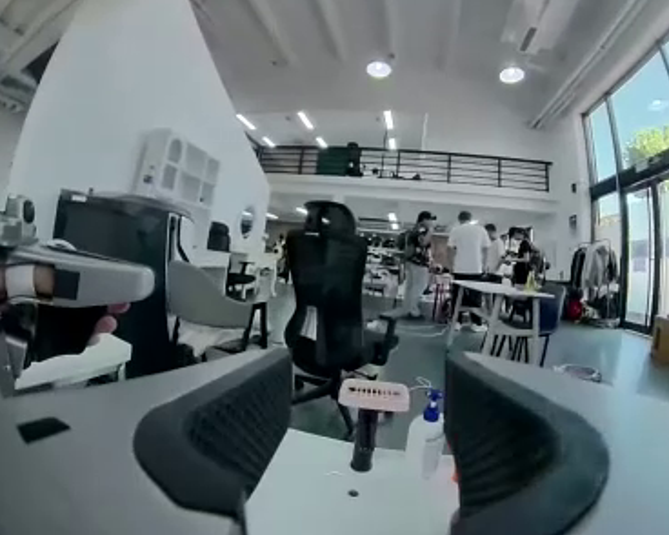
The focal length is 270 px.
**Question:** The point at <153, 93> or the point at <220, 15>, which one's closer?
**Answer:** The point at <153, 93>, I think.

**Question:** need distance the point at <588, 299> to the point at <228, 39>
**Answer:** Best guess: 9.90 m.

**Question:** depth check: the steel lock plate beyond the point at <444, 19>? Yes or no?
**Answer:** No steel lock plate in view, so I can't say.

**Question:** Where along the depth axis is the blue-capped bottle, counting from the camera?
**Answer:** Maybe 0.46 m.

